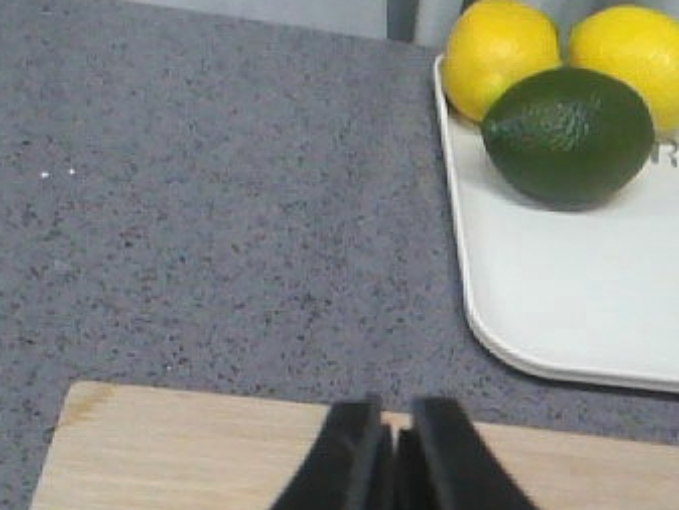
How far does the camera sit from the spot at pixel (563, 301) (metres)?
0.430 m.
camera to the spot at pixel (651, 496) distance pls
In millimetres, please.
337 mm.
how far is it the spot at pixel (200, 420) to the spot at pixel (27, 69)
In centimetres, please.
25.8 cm.
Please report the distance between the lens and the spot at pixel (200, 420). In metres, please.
0.330 m.
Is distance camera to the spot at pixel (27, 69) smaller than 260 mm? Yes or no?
No.
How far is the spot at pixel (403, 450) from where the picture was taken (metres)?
0.120 m.
